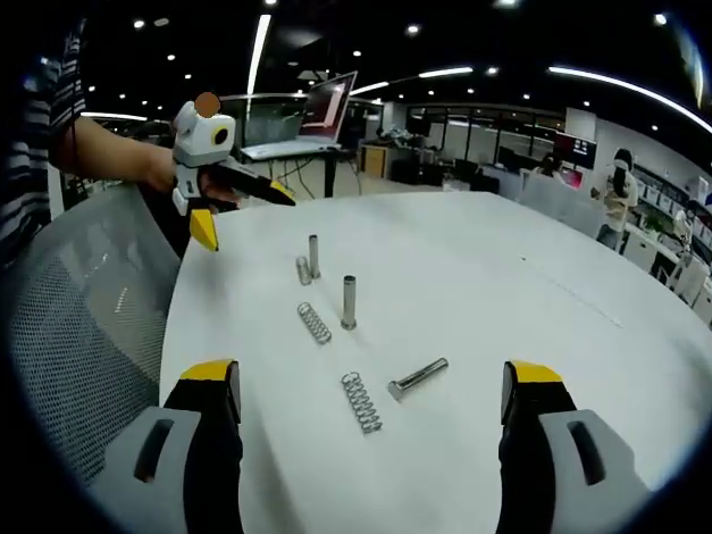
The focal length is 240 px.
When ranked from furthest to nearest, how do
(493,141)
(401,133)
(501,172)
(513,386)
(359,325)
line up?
(401,133) → (493,141) → (501,172) → (359,325) → (513,386)

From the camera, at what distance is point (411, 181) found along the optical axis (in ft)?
16.02

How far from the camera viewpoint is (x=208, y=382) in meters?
0.06

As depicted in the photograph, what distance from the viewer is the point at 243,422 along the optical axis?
142 mm

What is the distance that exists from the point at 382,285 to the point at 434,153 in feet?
17.41

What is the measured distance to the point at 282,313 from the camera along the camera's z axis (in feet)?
0.85

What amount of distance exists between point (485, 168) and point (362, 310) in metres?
4.82

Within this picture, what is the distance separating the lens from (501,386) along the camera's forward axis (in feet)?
0.57

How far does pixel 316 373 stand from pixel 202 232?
171 millimetres

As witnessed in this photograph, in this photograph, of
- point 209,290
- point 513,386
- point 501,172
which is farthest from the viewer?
point 501,172

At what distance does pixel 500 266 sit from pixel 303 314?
1.147ft

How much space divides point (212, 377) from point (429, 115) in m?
6.17

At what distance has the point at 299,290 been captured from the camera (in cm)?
30.0

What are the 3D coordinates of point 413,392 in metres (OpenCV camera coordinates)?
(0.048, 0.106, 0.179)

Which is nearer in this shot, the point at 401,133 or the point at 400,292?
the point at 400,292

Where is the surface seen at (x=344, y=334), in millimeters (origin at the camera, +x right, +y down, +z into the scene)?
(-12, 68, 237)

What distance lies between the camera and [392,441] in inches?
5.50

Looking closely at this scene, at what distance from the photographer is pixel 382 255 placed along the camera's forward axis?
1.296ft

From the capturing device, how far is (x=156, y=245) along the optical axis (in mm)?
298

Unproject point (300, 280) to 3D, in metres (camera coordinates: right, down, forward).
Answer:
(-0.074, 0.017, 0.314)

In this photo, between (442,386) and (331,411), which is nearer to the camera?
(331,411)

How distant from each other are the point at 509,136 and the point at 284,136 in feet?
15.78
